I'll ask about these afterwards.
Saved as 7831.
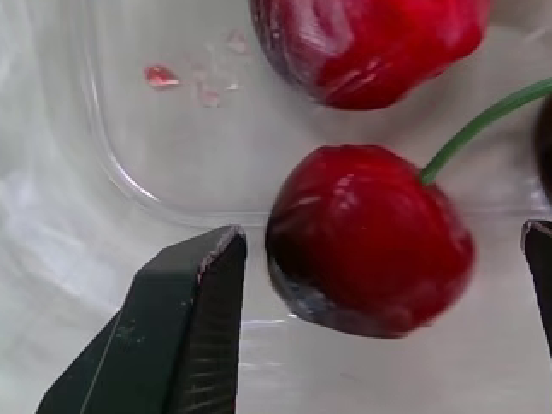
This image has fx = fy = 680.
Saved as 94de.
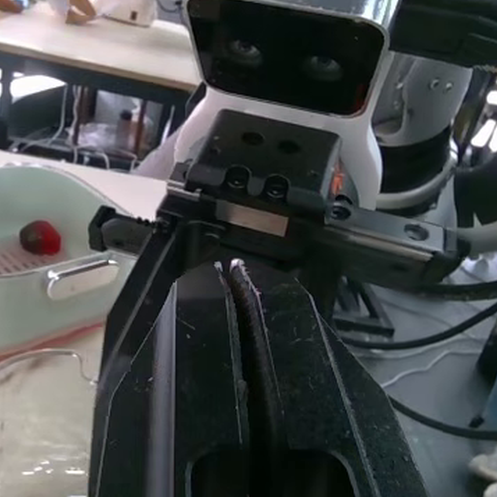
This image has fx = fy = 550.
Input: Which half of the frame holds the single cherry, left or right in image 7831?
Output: Right
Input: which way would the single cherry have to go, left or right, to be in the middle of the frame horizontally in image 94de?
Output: Right
